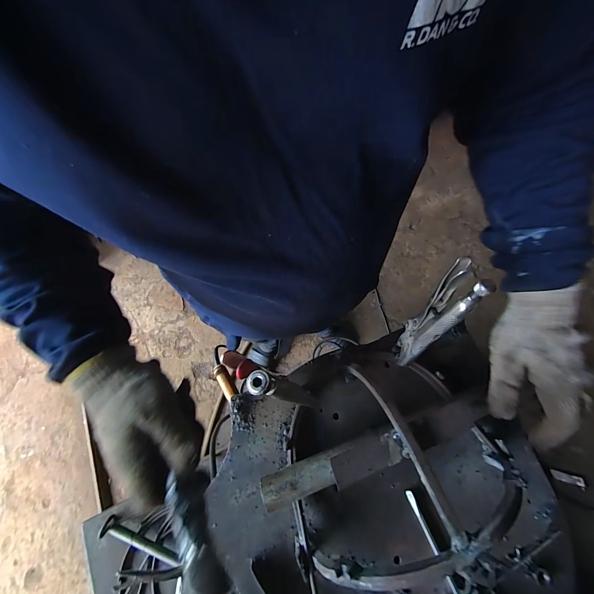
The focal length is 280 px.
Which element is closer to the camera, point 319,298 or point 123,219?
point 123,219

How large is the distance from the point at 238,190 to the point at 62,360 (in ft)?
0.692

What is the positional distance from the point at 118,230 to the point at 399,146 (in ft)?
0.689

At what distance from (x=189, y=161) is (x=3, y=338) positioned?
1.639m

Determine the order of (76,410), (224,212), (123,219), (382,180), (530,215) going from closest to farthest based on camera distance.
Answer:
(123,219)
(224,212)
(382,180)
(530,215)
(76,410)

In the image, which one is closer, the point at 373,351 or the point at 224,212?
the point at 224,212

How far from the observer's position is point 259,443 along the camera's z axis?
34.1 cm

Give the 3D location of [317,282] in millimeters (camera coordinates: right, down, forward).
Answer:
(19, -13, 257)

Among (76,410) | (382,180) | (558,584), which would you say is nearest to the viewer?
(382,180)

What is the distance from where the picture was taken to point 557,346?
0.260 m

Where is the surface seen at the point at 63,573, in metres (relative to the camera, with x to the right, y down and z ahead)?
(-0.804, 0.954, 0.959)

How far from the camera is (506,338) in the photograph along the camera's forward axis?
28.5 centimetres

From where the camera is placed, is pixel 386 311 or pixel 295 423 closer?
pixel 295 423

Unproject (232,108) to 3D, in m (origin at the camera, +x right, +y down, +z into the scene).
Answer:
(-0.036, -0.105, 0.155)

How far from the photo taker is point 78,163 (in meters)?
0.140

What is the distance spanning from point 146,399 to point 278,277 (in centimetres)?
15.2

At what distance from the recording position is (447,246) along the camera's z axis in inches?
55.44

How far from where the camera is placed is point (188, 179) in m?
0.168

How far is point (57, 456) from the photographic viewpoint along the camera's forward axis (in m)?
1.062

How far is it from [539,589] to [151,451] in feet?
1.553

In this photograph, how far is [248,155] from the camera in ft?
0.588

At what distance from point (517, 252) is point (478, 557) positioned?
0.270 meters

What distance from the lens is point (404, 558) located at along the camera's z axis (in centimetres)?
31.6
